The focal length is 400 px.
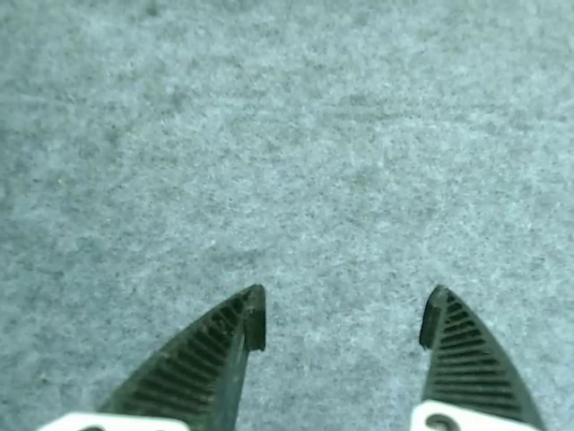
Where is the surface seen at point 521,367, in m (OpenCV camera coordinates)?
(0.085, 0.057, 0.154)

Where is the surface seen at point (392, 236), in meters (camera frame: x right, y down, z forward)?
(0.038, 0.008, 0.159)

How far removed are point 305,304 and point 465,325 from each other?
0.202 feet

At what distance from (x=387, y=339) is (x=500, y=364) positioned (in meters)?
0.065

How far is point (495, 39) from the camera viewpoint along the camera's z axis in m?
0.184

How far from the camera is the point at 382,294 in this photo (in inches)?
6.05

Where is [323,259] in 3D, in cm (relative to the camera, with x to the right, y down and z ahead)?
(1.0, 1.6, 15.4)

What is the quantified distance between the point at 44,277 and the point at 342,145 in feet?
0.391

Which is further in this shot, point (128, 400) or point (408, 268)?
point (408, 268)

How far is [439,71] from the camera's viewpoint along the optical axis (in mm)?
177

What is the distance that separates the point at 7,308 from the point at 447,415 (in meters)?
0.140

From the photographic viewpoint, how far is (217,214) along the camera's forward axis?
0.499 feet

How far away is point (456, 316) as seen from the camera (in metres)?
0.106

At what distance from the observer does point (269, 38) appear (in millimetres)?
170

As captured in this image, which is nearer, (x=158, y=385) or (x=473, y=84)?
(x=158, y=385)

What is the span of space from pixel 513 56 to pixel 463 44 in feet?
0.079

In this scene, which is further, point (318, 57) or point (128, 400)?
point (318, 57)

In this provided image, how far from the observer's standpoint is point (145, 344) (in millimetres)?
140

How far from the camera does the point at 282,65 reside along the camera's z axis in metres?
0.168

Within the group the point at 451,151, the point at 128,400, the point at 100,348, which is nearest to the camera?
the point at 128,400

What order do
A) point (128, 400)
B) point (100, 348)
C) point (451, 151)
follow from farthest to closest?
point (451, 151) → point (100, 348) → point (128, 400)

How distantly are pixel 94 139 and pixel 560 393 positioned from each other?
0.659 feet

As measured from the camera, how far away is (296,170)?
160mm
